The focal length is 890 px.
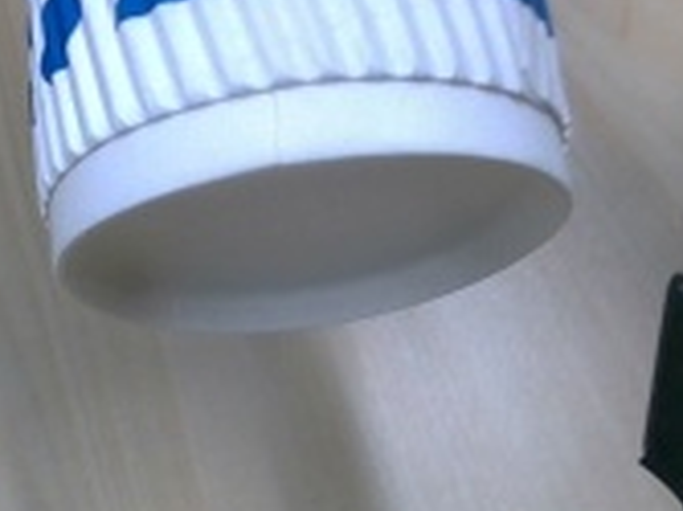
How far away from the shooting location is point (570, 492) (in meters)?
0.171

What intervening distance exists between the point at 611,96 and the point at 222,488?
13.0 cm

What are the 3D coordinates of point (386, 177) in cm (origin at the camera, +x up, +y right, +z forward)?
(0.7, 0.4, 7.8)

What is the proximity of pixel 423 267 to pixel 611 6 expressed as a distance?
0.159 meters

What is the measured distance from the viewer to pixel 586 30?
0.759 ft

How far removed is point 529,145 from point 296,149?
0.075 feet

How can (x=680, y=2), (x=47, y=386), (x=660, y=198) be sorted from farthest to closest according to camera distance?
1. (x=680, y=2)
2. (x=660, y=198)
3. (x=47, y=386)

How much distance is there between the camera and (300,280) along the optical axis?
101mm

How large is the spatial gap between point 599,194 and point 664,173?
16 millimetres

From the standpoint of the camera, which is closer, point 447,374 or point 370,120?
point 370,120

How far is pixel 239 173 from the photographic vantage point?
0.238 ft

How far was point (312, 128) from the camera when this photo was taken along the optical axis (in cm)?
7.3

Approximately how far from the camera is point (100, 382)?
17.9cm

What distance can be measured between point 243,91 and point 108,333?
123 mm

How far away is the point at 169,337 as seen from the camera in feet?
0.605

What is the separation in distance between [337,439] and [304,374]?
15 mm

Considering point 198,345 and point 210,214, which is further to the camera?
point 198,345

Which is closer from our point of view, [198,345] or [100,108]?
[100,108]

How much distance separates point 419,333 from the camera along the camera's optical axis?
0.615 ft

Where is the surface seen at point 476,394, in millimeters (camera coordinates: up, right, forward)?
(-28, 26, 181)

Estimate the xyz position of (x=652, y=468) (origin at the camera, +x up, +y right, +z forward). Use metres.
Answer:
(-0.023, 0.033, 0.100)

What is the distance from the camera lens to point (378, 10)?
75 millimetres

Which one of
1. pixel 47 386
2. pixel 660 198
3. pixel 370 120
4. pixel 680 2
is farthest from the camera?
pixel 680 2
